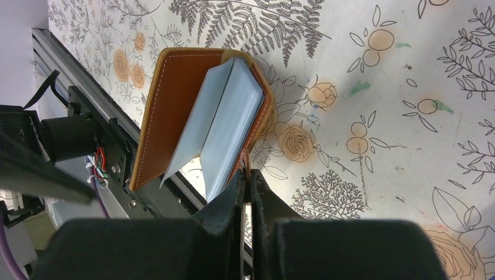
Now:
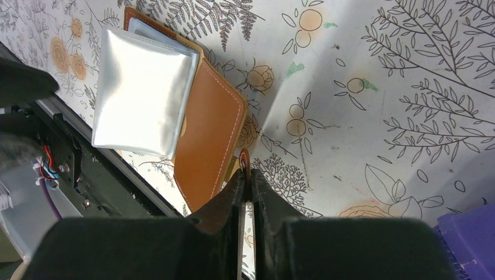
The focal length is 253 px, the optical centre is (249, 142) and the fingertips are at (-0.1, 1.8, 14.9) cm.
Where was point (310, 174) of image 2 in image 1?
[369, 193]
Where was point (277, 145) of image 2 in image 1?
[335, 162]
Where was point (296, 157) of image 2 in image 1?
[355, 174]
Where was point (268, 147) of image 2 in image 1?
[325, 163]
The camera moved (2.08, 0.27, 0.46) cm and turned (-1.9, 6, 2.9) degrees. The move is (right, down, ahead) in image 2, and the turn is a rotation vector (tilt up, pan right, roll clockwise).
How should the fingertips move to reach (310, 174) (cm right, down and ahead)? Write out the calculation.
Match in image 1: (369, 193)
Lens distortion: small
Corrected for the turn = (369, 193) rotated by (1.9, -6, -2.9) degrees = (339, 177)
Disparity in x = 339 − 310 = 29 px
Pixels from centre = 339 − 249 = 90 px
Depth = (focal length × move right − pixels from centre × move ahead) / disparity = (253 × 2.08 − 90 × 0.46) / 29 = (526.24 − 41.4) / 29 = 484.84 / 29 = 16.7 cm
Right of the camera = (x − centre x) × depth / focal length = (310 − 249) × 16.7 / 253 = 4.0 cm
Down from the camera = (y − centre y) × depth / focal length = (174 − 142) × 16.7 / 253 = 2.1 cm
Offset = (right, down, depth) − fingertips = (4.0, 2.1, 16.7) − (-0.1, 1.8, 14.9) = (4.1, 0.3, 1.8) cm
Between the fingers? maybe
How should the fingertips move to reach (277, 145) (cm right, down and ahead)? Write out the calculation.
Match in image 1: (335, 162)
Lens distortion: small
Corrected for the turn = (335, 162) rotated by (1.9, -6, -2.9) degrees = (307, 150)
Disparity in x = 307 − 277 = 30 px
Pixels from centre = 307 − 249 = 58 px
Depth = (focal length × move right − pixels from centre × move ahead) / disparity = (253 × 2.08 − 58 × 0.46) / 30 = (526.24 − 26.68) / 30 = 499.56 / 30 = 16.7 cm
Right of the camera = (x − centre x) × depth / focal length = (277 − 249) × 16.7 / 253 = 1.8 cm
Down from the camera = (y − centre y) × depth / focal length = (145 − 142) × 16.7 / 253 = 0.2 cm
Offset = (right, down, depth) − fingertips = (1.8, 0.2, 16.7) − (-0.1, 1.8, 14.9) = (1.9, -1.6, 1.8) cm
Between the fingers? no
